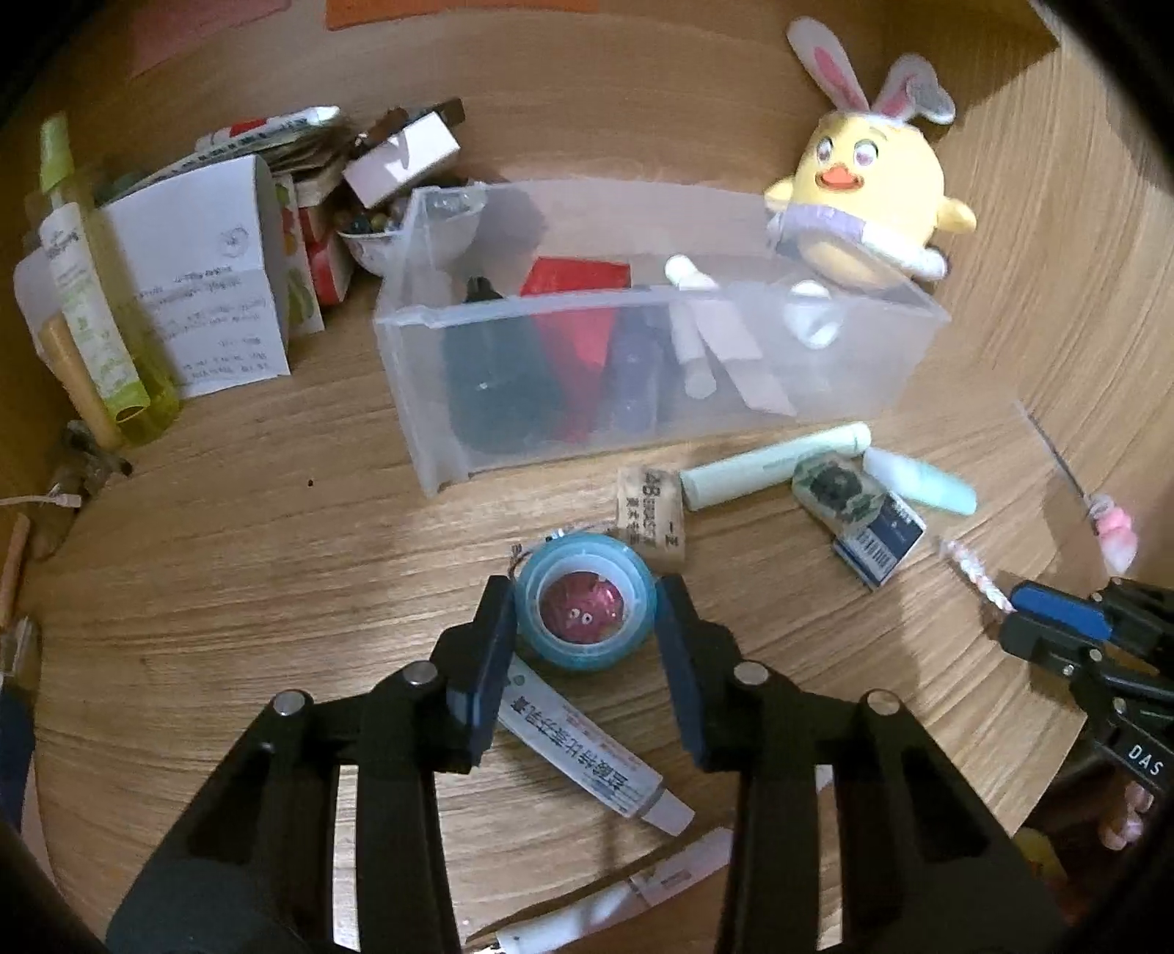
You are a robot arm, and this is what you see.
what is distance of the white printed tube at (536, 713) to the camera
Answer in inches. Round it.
About 4 in.
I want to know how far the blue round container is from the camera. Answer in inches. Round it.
About 5 in.
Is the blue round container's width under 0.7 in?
No.
